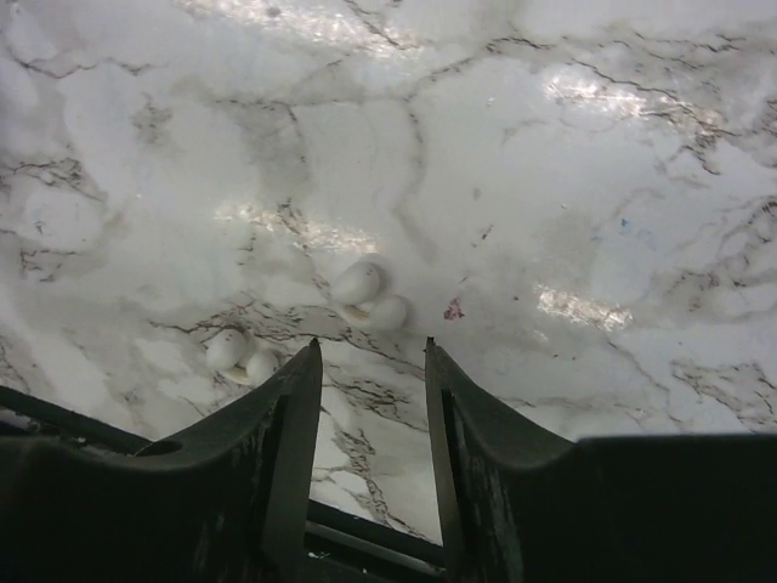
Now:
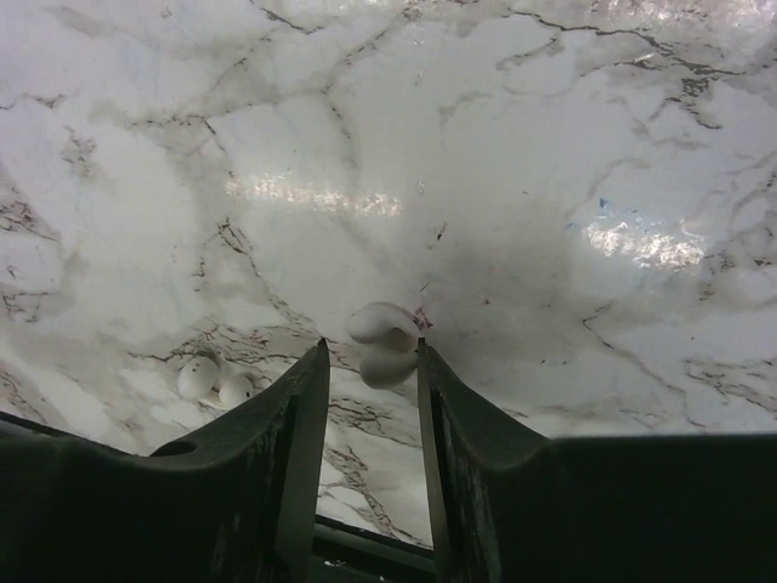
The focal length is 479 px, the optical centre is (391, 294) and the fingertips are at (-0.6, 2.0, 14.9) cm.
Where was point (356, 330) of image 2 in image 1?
[391, 315]
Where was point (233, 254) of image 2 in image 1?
[287, 233]
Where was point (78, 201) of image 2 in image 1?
[137, 165]
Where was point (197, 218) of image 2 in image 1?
[258, 195]
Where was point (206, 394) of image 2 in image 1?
[230, 368]
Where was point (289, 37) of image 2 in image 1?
[385, 49]
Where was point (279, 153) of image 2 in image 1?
[354, 146]
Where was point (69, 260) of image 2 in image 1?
[110, 222]
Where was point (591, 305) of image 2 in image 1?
[603, 309]
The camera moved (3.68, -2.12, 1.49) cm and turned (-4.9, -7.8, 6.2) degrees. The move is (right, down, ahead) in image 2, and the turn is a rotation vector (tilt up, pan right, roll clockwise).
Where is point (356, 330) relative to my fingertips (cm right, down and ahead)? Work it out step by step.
Same point in image 1: (391, 315)
Lens distortion: small
With the camera's turn undone = (391, 315) rotated by (4.9, 7.8, -6.2) degrees = (457, 270)
Shift in x = 457 - 356 = 101 px
Pixels from centre = 457 - 391 = 66 px
Depth = (focal length * move right - pixels from centre * move ahead) / shift = (479 * 3.68 - 66 * 1.49) / 101 = (1762.72 - 98.34) / 101 = 1664.38 / 101 = 16.5 cm
Right of the camera = (x - centre x) * depth / focal length = (356 - 391) * 16.5 / 479 = -1.2 cm
Down from the camera = (y - centre y) * depth / focal length = (330 - 294) * 16.5 / 479 = 1.2 cm
Offset = (right, down, depth) - fingertips = (-1.2, 1.2, 16.5) - (-0.6, 2.0, 14.9) = (-0.6, -0.8, 1.6) cm
Between the fingers? no
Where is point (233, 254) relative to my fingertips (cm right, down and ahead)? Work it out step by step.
Same point in image 1: (287, 233)
Lens distortion: small
With the camera's turn undone = (287, 233) rotated by (4.9, 7.8, -6.2) degrees = (345, 201)
Shift in x = 345 - 233 = 112 px
Pixels from centre = 345 - 391 = -46 px
Depth = (focal length * move right - pixels from centre * move ahead) / shift = (479 * 3.68 - (-46) * 1.49) / 112 = (1762.72 - (-68.54)) / 112 = 1831.26 / 112 = 16.4 cm
Right of the camera = (x - centre x) * depth / focal length = (233 - 391) * 16.4 / 479 = -5.4 cm
Down from the camera = (y - centre y) * depth / focal length = (254 - 294) * 16.4 / 479 = -1.4 cm
Offset = (right, down, depth) - fingertips = (-5.4, -1.4, 16.4) - (-0.6, 2.0, 14.9) = (-4.8, -3.4, 1.5) cm
Between the fingers? no
